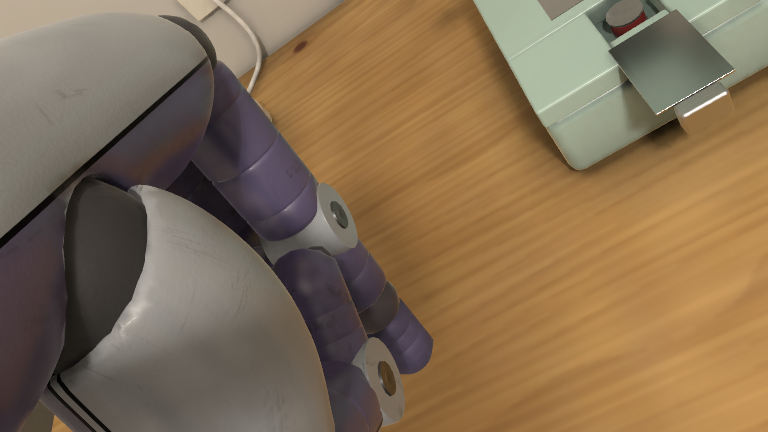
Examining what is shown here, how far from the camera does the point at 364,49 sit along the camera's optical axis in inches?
25.63

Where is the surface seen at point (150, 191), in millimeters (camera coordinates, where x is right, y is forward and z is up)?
(-30, 86, 3)

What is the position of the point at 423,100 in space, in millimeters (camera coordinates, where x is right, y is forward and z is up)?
(33, 558, 96)

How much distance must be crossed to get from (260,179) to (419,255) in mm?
332

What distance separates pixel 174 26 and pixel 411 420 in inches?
12.82

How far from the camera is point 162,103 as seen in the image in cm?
10.2

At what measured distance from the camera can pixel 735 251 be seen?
347 millimetres

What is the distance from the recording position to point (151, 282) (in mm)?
79

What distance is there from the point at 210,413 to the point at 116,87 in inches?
1.81

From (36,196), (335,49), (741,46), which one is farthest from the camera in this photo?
(335,49)

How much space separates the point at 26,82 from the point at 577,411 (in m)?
0.326

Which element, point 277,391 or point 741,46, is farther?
point 741,46

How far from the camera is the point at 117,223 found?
8.0 cm

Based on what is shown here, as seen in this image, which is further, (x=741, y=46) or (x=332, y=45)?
(x=332, y=45)

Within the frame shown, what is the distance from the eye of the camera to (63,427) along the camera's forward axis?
1.963ft

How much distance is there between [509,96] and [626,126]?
121mm

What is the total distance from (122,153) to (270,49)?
0.699 meters

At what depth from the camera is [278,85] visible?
70.8 centimetres

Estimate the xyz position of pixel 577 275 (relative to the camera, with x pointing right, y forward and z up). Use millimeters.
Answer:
(113, 391, -35)

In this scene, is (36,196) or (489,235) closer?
(36,196)

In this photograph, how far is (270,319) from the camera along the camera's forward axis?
89 millimetres

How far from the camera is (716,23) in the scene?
0.357 metres

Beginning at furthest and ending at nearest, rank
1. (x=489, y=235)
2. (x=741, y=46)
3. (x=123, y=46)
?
(x=489, y=235)
(x=741, y=46)
(x=123, y=46)
